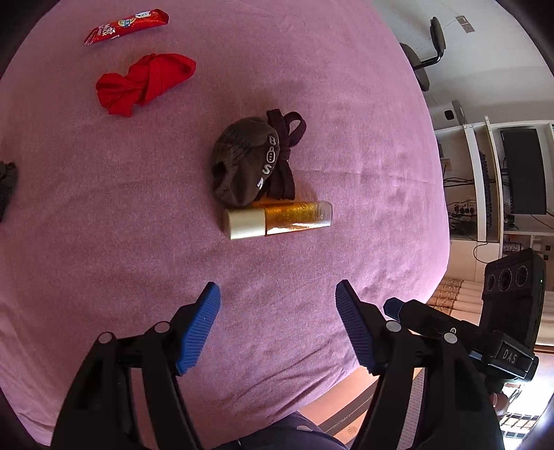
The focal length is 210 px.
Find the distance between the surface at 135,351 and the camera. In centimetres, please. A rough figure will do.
In camera coordinates, the surface at 135,351 has a depth of 6 centimetres.

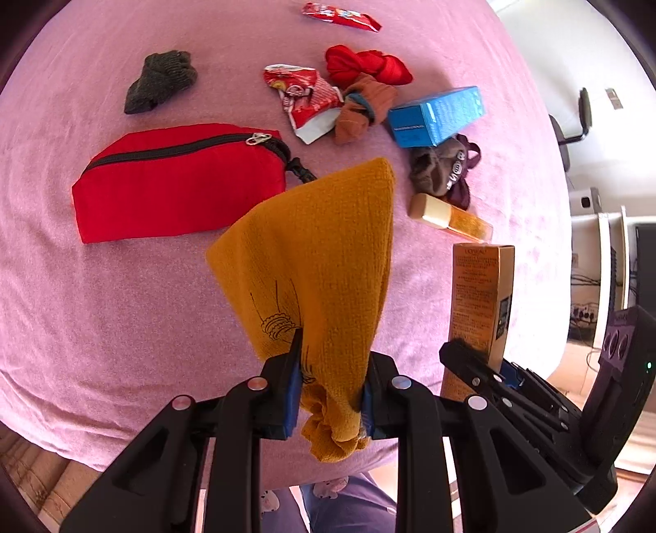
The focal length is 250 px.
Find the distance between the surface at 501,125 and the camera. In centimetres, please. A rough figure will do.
In camera coordinates, the surface at 501,125 has a depth of 31 centimetres.

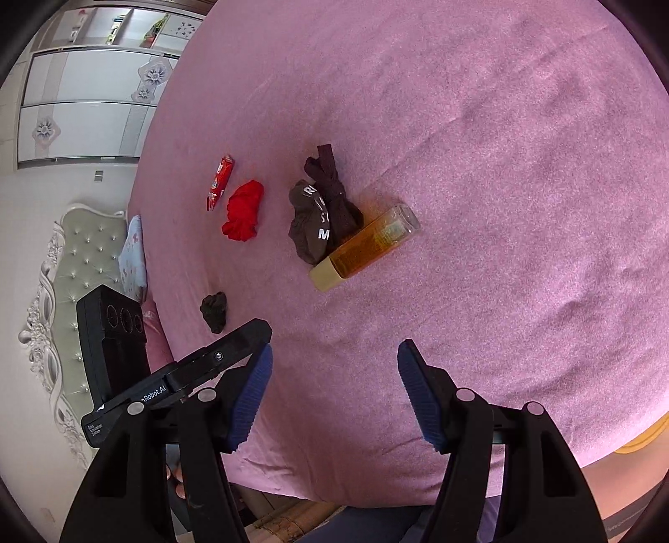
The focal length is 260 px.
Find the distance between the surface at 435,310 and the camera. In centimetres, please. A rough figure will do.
In camera coordinates, the surface at 435,310 has a depth of 21 centimetres.

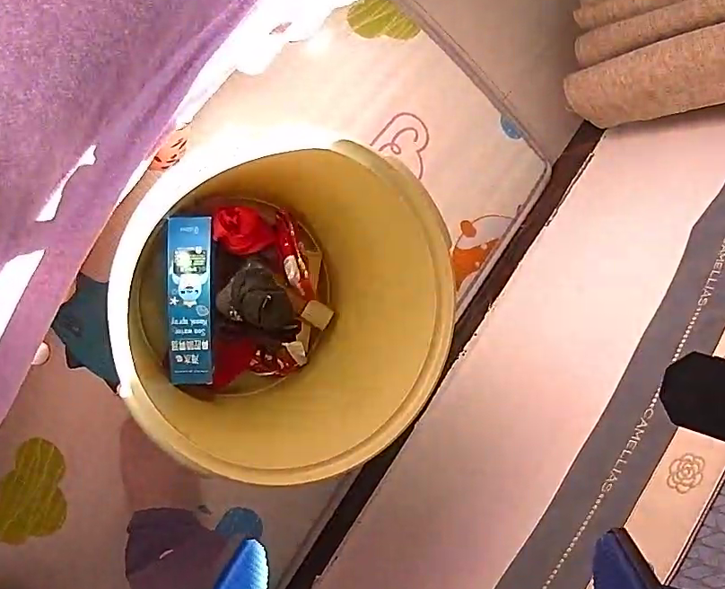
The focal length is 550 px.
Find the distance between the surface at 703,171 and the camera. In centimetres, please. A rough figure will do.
In camera coordinates, the surface at 703,171 has a depth of 57 centimetres.

